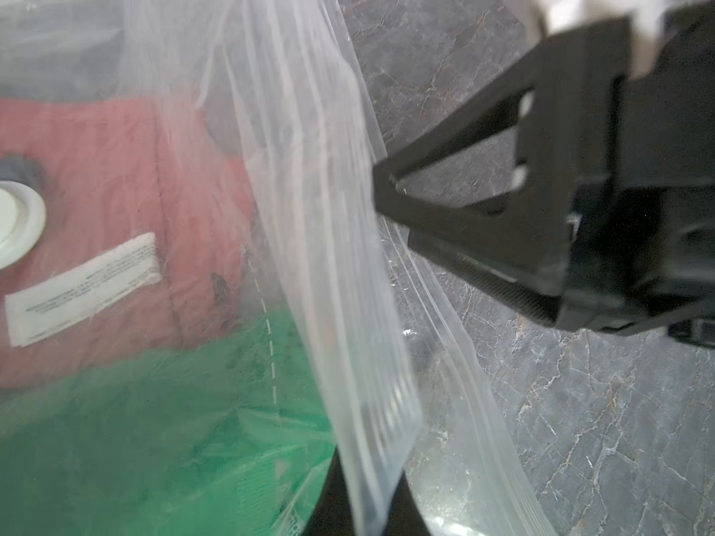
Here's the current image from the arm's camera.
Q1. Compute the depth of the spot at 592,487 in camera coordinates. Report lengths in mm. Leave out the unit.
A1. 206

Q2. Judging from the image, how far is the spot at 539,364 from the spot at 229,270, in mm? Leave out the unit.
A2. 234

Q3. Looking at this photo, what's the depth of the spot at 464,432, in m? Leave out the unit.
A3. 0.204

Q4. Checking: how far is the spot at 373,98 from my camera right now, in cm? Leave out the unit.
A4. 27.7

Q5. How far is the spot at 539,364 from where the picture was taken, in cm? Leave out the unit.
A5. 22.6

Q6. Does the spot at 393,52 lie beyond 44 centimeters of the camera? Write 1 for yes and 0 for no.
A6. 0

